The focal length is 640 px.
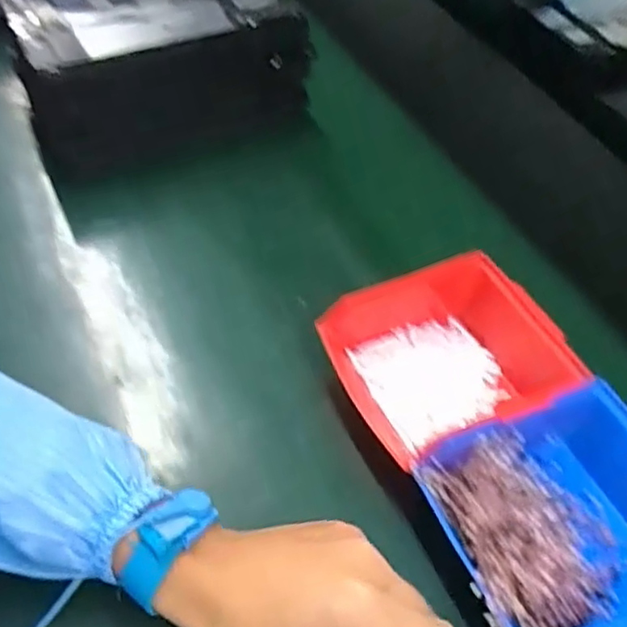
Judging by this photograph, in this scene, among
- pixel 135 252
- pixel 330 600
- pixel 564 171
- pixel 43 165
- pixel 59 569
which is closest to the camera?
pixel 330 600

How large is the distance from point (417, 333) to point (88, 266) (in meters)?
0.26

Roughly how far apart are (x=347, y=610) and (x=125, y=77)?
1.531ft

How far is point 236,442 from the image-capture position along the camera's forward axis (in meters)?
0.45

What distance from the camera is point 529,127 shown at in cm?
88.0

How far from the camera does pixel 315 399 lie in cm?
47.4

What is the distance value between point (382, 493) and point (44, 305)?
28.5 centimetres

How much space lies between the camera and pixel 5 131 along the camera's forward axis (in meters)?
0.60

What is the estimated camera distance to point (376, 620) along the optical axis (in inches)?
10.58

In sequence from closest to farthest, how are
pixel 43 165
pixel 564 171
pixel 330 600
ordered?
pixel 330 600 → pixel 43 165 → pixel 564 171

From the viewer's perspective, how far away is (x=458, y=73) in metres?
0.91

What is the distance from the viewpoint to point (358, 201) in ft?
2.24

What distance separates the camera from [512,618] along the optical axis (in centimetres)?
34.0

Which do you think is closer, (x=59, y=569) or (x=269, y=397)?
(x=59, y=569)

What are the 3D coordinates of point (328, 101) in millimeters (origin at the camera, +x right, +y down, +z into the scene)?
(13, -229, 708)

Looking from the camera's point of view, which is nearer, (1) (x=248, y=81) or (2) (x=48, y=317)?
(2) (x=48, y=317)

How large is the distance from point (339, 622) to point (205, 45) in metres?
0.47

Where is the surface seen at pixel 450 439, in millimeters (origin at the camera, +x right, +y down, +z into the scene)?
(80, 76, 390)

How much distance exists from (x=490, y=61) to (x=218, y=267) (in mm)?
554

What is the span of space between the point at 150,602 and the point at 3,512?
8.1 centimetres

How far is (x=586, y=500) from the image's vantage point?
422 mm

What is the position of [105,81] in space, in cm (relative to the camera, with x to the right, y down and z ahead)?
(-18.3, -20.2, 55.2)

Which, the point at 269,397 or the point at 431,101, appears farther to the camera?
the point at 431,101
